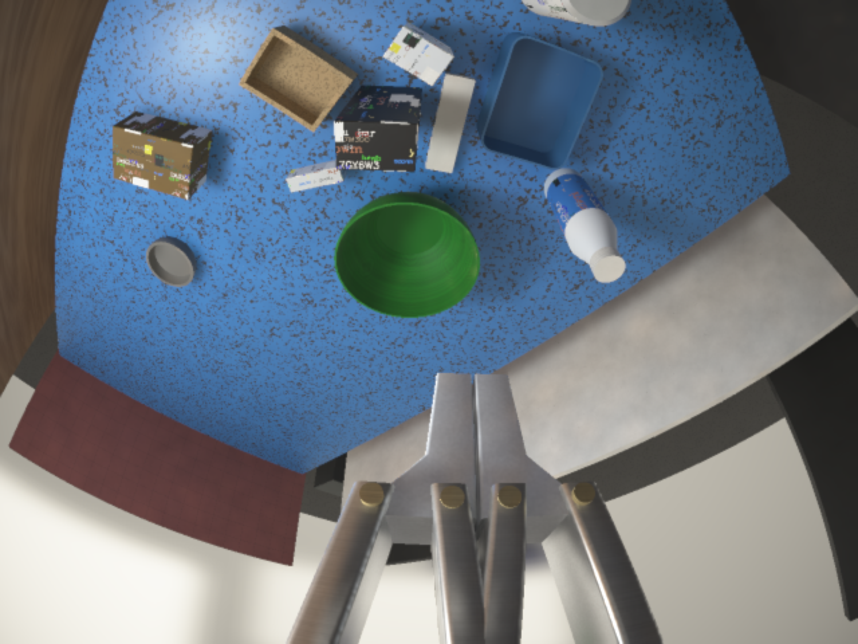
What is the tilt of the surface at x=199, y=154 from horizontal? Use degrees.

90°

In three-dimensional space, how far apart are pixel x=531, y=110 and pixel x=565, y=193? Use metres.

0.09 m

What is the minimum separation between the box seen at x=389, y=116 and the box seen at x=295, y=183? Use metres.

0.05 m

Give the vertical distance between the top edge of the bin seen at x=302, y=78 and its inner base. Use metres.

0.03 m

